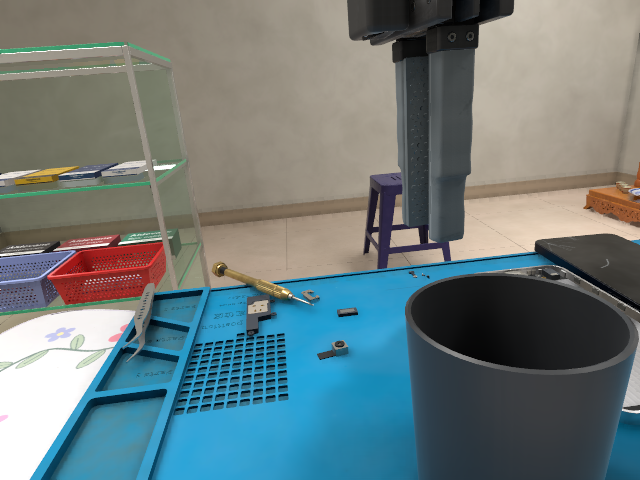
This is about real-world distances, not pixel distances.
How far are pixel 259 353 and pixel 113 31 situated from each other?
2853 millimetres

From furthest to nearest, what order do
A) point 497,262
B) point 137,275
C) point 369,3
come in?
point 137,275, point 497,262, point 369,3

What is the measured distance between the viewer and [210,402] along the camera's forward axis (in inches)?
8.60

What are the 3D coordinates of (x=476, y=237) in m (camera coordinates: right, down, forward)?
(0.868, -0.014, 2.295)

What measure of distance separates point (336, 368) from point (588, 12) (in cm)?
346.6

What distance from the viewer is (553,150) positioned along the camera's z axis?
9.952ft

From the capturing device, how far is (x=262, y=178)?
9.384 ft

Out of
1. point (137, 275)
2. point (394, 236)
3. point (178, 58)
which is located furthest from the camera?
point (178, 58)

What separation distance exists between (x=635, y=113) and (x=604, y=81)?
320 millimetres

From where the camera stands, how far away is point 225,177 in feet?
9.284

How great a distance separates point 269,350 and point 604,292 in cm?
23.1

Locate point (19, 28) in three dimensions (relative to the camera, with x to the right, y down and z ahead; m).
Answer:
(-1.760, -1.239, 2.425)

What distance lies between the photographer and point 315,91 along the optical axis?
2719 mm

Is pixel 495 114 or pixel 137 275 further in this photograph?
pixel 495 114

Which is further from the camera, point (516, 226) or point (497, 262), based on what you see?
point (516, 226)

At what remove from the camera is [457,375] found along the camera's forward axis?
0.117 metres

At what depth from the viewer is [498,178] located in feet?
10.021

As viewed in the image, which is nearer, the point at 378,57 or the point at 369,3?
the point at 369,3

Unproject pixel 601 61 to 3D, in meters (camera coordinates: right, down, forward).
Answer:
(1.949, -1.236, 2.867)

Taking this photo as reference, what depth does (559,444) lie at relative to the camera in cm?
11.2

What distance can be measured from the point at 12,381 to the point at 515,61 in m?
3.233

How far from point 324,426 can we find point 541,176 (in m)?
3.375

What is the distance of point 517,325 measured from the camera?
0.168 metres
